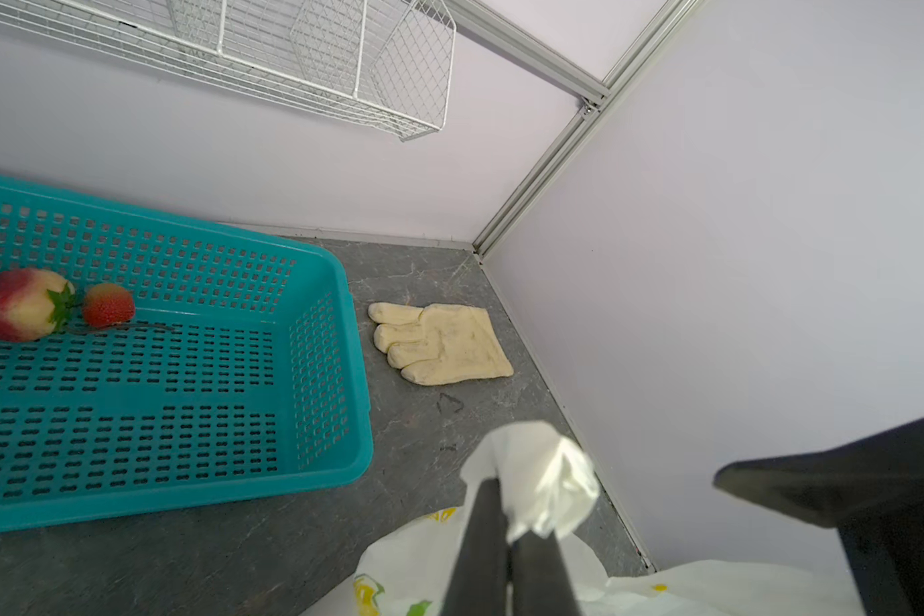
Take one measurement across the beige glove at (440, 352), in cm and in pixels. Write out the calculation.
Physical size ≈ 13.4 cm
Edge pixels: (440, 384), (441, 304)
Size in pixels = √((441 − 440)² + (384 − 304)²) = 80 px
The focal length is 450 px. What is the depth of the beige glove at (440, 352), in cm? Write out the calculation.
Depth = focal length × physical size ÷ size in pixels = 450 × 13.4 ÷ 80 = 75.4 cm
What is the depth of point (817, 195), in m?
0.66
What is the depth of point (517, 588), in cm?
6.6
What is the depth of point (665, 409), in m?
0.77
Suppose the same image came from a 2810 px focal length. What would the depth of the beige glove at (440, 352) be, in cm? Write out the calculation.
Depth = focal length × physical size ÷ size in pixels = 2810 × 13.4 ÷ 80 = 470.7 cm
